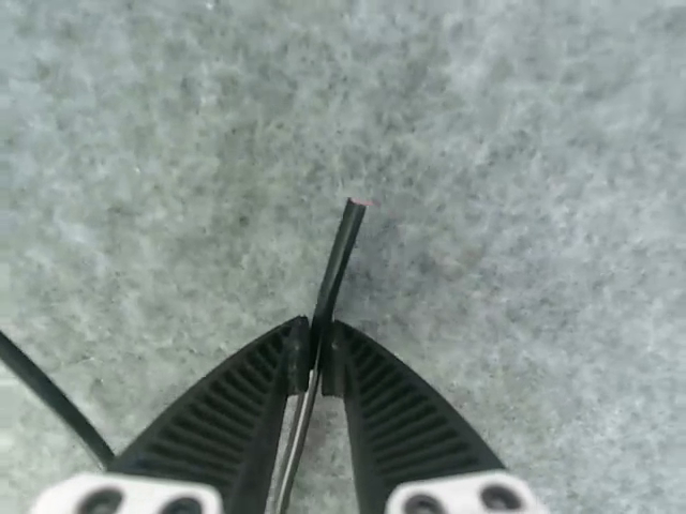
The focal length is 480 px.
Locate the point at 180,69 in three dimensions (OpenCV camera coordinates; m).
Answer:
(-0.039, -0.042, 0.109)

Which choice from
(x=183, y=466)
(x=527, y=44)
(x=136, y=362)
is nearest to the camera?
(x=183, y=466)

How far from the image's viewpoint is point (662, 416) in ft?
0.402

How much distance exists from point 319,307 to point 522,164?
0.059 metres

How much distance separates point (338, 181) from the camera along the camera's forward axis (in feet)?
0.371

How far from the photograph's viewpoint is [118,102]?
112 mm

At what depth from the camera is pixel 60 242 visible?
12.2cm

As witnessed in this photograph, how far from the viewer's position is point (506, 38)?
0.103m

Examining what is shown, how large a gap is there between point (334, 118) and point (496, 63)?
3.7 cm

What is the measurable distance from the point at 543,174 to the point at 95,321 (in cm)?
11.7

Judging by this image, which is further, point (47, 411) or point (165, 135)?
point (47, 411)

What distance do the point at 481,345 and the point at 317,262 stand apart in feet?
0.151

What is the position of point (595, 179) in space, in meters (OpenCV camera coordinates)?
(0.054, -0.018, 0.109)

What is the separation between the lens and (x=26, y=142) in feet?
0.380

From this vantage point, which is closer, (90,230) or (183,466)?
(183,466)

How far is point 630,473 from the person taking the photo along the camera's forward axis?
0.418ft

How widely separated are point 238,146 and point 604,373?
0.344 feet

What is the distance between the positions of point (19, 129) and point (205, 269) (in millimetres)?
54

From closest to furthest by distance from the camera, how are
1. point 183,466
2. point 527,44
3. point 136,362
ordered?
point 183,466 < point 527,44 < point 136,362

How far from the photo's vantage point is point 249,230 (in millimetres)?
118

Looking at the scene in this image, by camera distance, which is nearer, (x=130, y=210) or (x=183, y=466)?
(x=183, y=466)

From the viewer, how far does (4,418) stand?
0.450ft

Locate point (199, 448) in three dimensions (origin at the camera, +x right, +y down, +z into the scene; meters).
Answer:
(-0.026, 0.033, 0.083)
